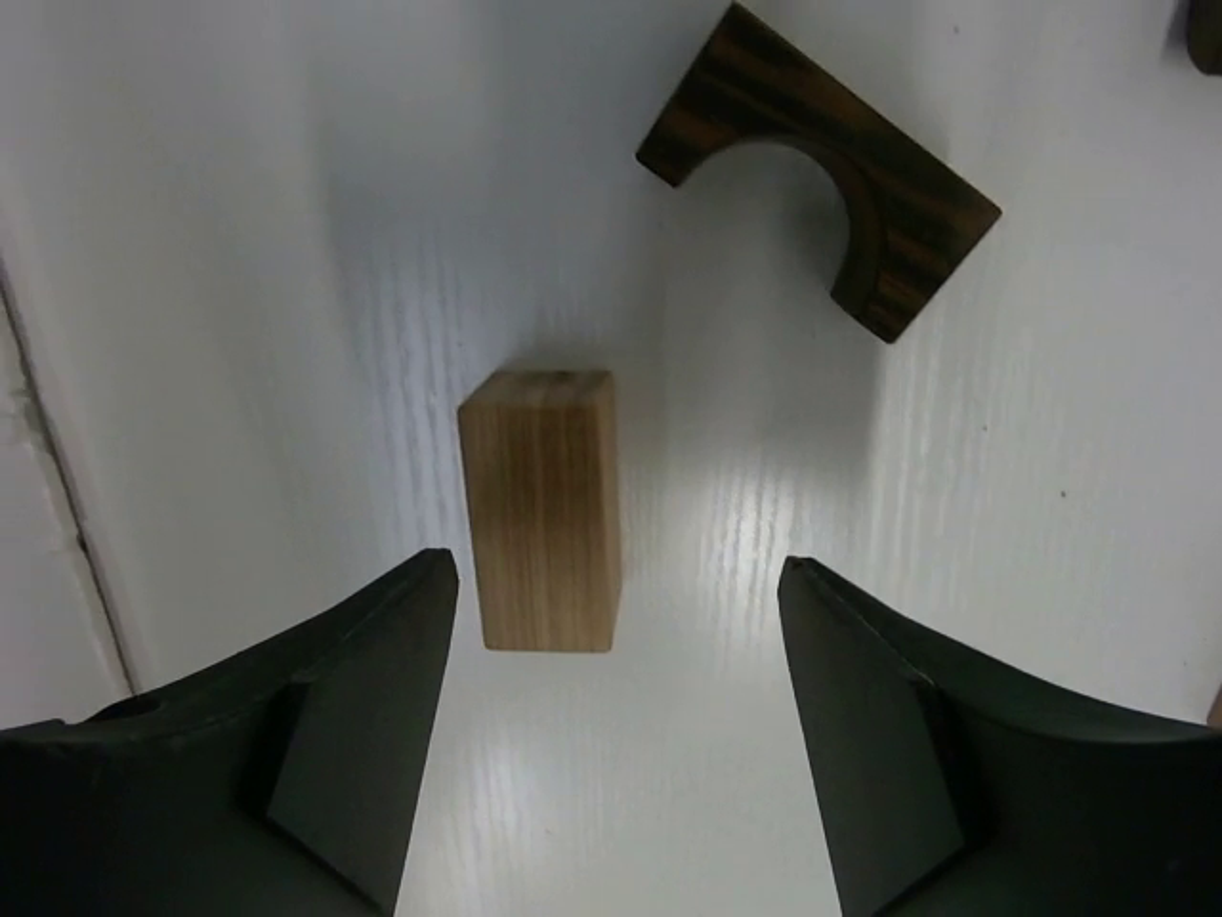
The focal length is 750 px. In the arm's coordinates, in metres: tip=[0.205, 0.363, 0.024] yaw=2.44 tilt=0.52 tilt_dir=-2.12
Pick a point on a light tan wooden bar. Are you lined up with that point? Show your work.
Light tan wooden bar: at (543, 507)
Going straight down, the gripper lands at: (616, 548)
Gap right in the picture ≈ -0.015 m
Gap up in the picture ≈ 0.010 m
Picture right, in the arm's axes = (cos(yaw), sin(yaw)) = (cos(2.44), sin(2.44)) = (-0.764, 0.645)
Picture up, in the arm's axes = (-sin(yaw), cos(yaw)) = (-0.645, -0.764)
Move = gap right × picture right + gap up × picture up = -0.015 × (-0.764, 0.645) + 0.010 × (-0.645, -0.764) = (0.005, -0.017) m
New position = tip + move = (0.205, 0.363) + (0.005, -0.017) = (0.210, 0.346) m
Distance to move = √(0.005² + (-0.017)²) = 0.018 m
Lined up (within 0.02 m)? 0.018 < 0.02, so yes
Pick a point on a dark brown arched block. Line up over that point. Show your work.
Dark brown arched block: at (841, 163)
Going straight down, the gripper lands at: (616, 548)
Gap right in the picture ≈ 0.040 m
Gap up in the picture ≈ 0.076 m
Picture right, in the arm's axes = (cos(yaw), sin(yaw)) = (cos(2.44), sin(2.44)) = (-0.764, 0.645)
Picture up, in the arm's axes = (-sin(yaw), cos(yaw)) = (-0.645, -0.764)
Move = gap right × picture right + gap up × picture up = 0.040 × (-0.764, 0.645) + 0.076 × (-0.645, -0.764) = (-0.080, -0.032) m
New position = tip + move = (0.205, 0.363) + (-0.080, -0.032) = (0.125, 0.331) m
Distance to move = √((-0.080)² + (-0.032)²) = 0.086 m
Lined up to begin with (within 0.02 m)? 0.086 ≥ 0.02, so no
